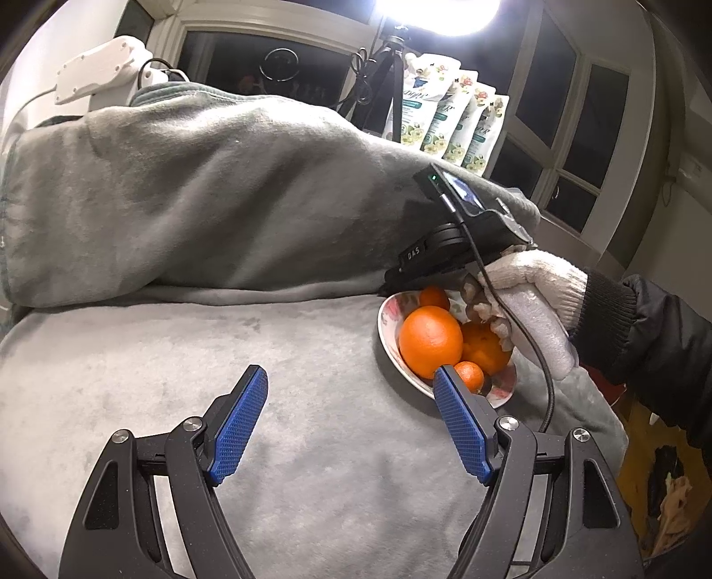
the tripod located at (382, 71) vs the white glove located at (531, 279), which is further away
the tripod
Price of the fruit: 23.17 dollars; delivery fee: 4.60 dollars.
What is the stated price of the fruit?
The stated price of the fruit is 23.17 dollars.
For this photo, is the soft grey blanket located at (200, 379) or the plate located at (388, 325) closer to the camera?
the soft grey blanket
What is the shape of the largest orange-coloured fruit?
The largest orange-coloured fruit is round, like a ball.
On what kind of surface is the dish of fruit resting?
The dish is resting on a soft grey fabric covering.
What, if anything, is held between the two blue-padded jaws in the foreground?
Nothing between the jaws
